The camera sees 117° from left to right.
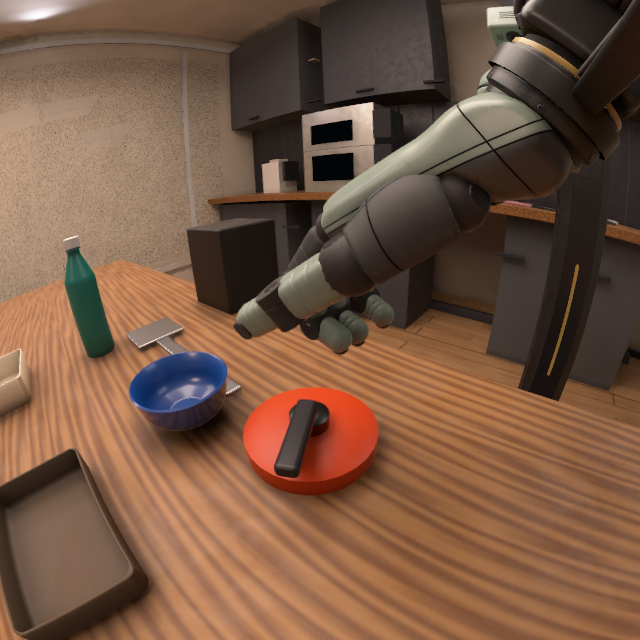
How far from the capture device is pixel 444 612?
0.415 ft

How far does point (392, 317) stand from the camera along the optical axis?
22.9cm

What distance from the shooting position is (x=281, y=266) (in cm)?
267.0

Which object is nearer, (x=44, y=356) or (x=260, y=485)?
(x=260, y=485)

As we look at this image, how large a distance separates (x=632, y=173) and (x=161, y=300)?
2.480m

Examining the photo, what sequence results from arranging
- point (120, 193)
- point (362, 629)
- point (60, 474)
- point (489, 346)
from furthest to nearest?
point (120, 193) → point (489, 346) → point (60, 474) → point (362, 629)

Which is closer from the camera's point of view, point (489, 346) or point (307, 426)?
point (307, 426)

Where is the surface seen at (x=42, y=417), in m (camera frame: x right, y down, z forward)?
(-0.370, 0.130, 0.289)

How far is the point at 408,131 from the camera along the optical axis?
200.1cm

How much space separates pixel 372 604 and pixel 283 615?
57 millimetres

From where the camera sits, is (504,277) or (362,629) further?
(504,277)

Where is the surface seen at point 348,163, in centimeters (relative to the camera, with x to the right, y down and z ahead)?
(17.9, -98.4, 180.5)

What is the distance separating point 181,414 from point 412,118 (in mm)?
2446

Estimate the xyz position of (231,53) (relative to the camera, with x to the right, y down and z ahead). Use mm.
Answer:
(-932, -2807, 2380)

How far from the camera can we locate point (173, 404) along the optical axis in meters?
0.324

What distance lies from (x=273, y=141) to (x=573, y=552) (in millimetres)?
3446

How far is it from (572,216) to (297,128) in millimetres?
2771

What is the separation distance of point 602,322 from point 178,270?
10.969ft

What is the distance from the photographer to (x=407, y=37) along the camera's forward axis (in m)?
1.436

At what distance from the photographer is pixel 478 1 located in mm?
1367

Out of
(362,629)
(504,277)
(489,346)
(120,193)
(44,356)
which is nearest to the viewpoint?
(362,629)

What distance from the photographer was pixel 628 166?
108.8 cm

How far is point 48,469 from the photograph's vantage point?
0.649ft
